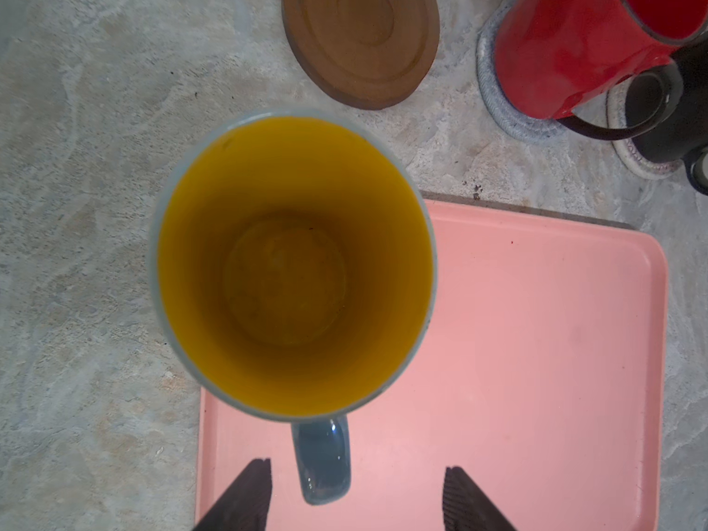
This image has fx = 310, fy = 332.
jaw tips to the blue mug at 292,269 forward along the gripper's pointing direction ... 4.7 in.
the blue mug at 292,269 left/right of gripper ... Left.
